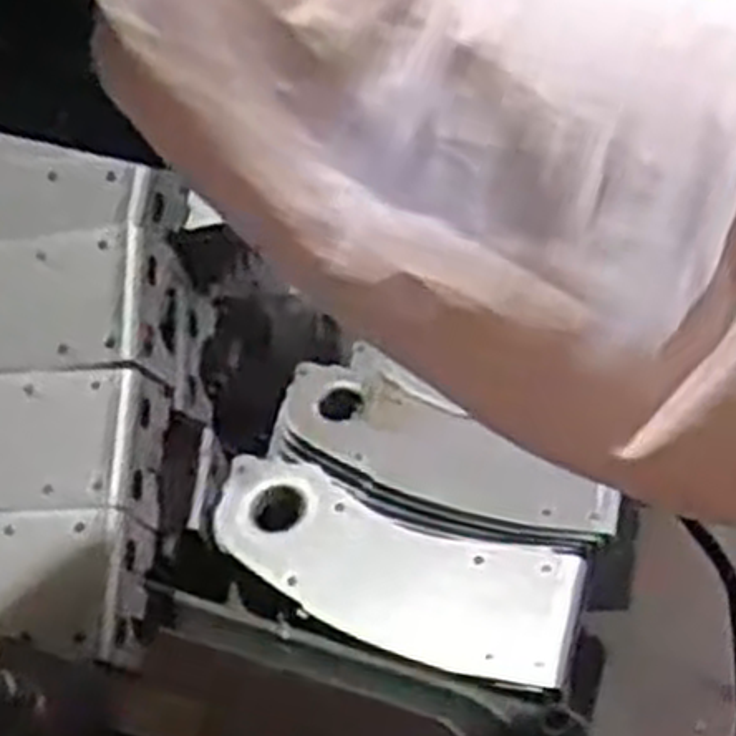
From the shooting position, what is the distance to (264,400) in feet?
2.156

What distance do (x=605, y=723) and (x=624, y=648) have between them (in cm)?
3.9

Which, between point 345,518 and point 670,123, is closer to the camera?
point 670,123

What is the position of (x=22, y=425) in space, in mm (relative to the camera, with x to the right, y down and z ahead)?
(-141, 25, 535)

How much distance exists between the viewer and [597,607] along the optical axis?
22.40 inches

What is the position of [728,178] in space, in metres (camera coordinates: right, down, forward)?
(0.080, -0.042, 0.276)

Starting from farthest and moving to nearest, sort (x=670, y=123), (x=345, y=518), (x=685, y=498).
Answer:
(x=345, y=518) > (x=685, y=498) > (x=670, y=123)

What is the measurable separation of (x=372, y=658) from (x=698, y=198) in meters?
0.295

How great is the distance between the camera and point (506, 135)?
281 mm

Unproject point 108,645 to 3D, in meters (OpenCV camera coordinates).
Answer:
(-0.101, 0.109, 0.492)

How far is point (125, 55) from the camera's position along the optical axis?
284mm

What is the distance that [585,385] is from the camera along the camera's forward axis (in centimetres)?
30.5

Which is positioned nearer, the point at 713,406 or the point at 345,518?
the point at 713,406

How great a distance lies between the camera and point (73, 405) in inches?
20.96

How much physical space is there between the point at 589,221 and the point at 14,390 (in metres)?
0.327

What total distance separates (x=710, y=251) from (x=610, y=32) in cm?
5.2

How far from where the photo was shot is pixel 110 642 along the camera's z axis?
0.493 m

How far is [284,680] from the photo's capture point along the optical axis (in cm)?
47.7

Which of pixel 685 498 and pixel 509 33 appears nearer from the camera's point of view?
pixel 509 33

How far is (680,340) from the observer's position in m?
0.294

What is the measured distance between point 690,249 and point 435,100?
66mm

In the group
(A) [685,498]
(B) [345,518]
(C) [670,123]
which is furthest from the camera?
(B) [345,518]

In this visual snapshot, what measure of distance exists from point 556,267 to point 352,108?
58 mm
